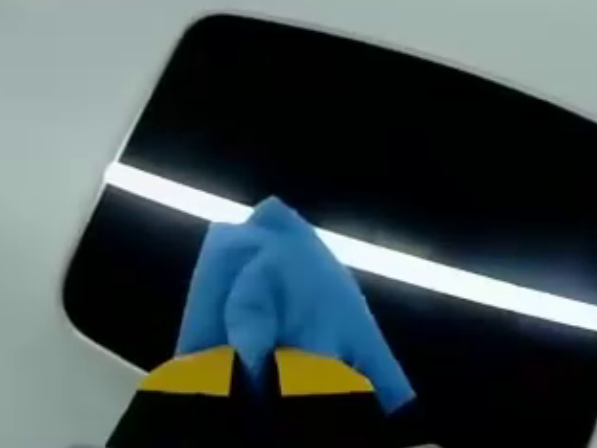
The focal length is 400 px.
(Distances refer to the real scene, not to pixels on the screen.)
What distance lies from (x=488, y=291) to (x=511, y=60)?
0.358ft

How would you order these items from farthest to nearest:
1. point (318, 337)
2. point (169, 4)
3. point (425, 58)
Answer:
point (169, 4)
point (425, 58)
point (318, 337)

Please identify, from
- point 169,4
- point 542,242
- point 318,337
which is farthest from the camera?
point 169,4

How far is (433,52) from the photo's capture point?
16.7cm

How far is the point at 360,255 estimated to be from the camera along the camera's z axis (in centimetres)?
14.5

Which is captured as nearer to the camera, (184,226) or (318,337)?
(318,337)

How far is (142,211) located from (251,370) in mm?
82

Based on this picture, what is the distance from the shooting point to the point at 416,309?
0.456ft

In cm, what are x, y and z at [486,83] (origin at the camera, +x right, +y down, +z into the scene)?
(8.6, -5.9, 15.9)

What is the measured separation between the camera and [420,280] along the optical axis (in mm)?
142

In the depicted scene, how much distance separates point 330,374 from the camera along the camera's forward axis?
10.1cm

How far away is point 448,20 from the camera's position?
17.1 cm

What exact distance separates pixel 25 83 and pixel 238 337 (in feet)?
0.610

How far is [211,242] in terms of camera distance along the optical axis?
13.3 centimetres

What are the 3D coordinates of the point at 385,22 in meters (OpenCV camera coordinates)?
(0.044, -0.094, 0.172)

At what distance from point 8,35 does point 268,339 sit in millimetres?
247

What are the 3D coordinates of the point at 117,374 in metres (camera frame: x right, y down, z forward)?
(-0.069, 0.062, 0.141)

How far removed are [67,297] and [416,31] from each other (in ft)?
0.643

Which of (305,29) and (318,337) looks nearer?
(318,337)

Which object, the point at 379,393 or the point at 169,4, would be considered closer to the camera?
the point at 379,393

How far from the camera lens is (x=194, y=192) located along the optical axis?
0.506 ft

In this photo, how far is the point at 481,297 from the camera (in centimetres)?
13.8

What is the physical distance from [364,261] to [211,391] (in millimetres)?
75
